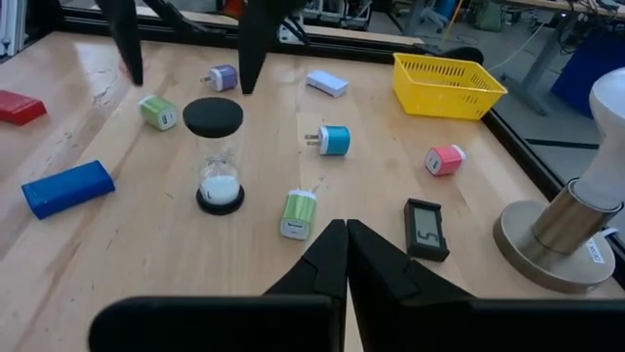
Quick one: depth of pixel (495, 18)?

roughly 3.84 meters

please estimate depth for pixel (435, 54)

roughly 0.65 meters

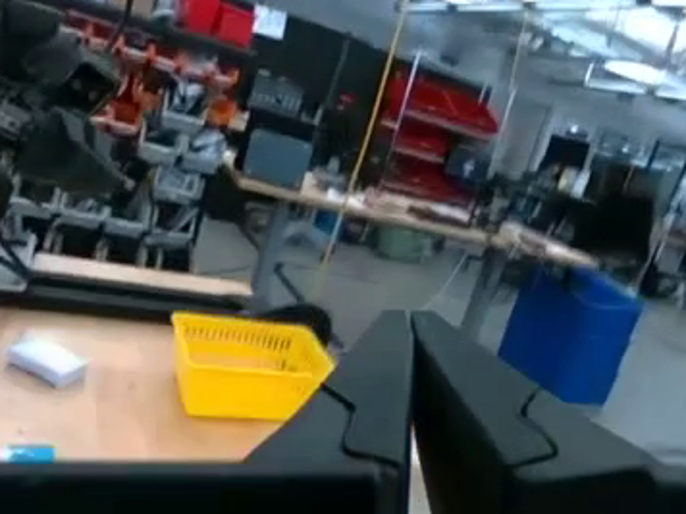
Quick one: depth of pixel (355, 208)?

roughly 2.43 meters

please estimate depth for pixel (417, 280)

roughly 4.38 meters

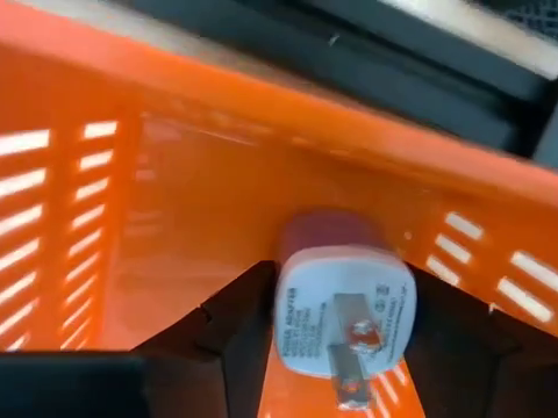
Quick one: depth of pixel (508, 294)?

roughly 0.09 meters

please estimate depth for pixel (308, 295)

roughly 0.08 meters

